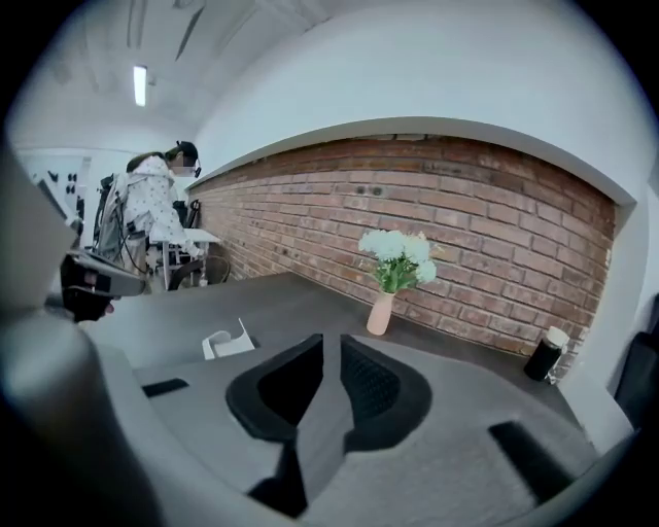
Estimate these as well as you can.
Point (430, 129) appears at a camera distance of 36.9cm.
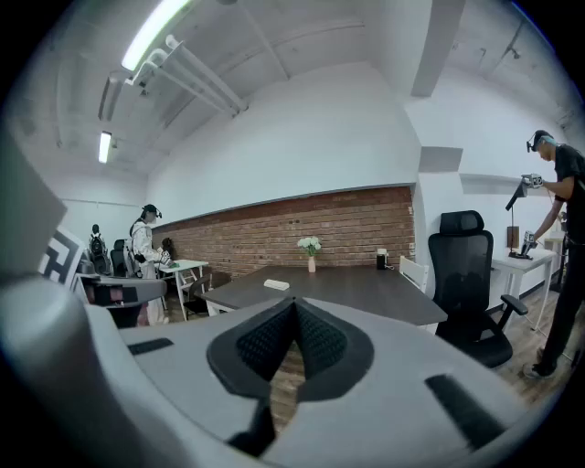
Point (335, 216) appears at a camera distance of 121.9cm.
